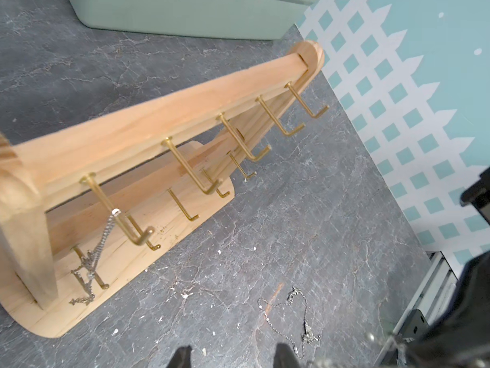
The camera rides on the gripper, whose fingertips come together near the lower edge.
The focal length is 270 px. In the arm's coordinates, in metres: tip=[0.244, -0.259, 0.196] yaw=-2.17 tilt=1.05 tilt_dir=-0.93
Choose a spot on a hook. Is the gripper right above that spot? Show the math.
Hook: pixel (288, 84)
Going straight down, the gripper lands at: (129, 365)
Error right in the picture ≈ 0.052 m
Error up in the picture ≈ 0.171 m
Picture right, in the arm's axes = (cos(yaw), sin(yaw)) = (cos(-2.17), sin(-2.17)) = (-0.564, -0.826)
Picture up, in the arm's axes = (-sin(yaw), cos(yaw)) = (0.826, -0.564)
Move = error right × picture right + error up × picture up = 0.052 × (-0.564, -0.826) + 0.171 × (0.826, -0.564) = (0.112, -0.139) m
Target = tip + move = (0.244, -0.259) + (0.112, -0.139) = (0.356, -0.398) m
Length of the move = √(0.112² + (-0.139)²) = 0.179 m
Lined up (within 0.02 m)? 0.179 ≥ 0.02, so no
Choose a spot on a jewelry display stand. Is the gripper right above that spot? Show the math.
Jewelry display stand: pixel (119, 165)
Going straight down, the gripper lands at: (129, 365)
Error right in the picture ≈ -0.048 m
Error up in the picture ≈ 0.069 m
Picture right, in the arm's axes = (cos(yaw), sin(yaw)) = (cos(-2.17), sin(-2.17)) = (-0.564, -0.826)
Picture up, in the arm's axes = (-sin(yaw), cos(yaw)) = (0.826, -0.564)
Move = error right × picture right + error up × picture up = -0.048 × (-0.564, -0.826) + 0.069 × (0.826, -0.564) = (0.084, 0.001) m
Target = tip + move = (0.244, -0.259) + (0.084, 0.001) = (0.328, -0.258) m
Length of the move = √(0.084² + 0.001²) = 0.084 m
Lined up (within 0.02 m)? 0.084 ≥ 0.02, so no
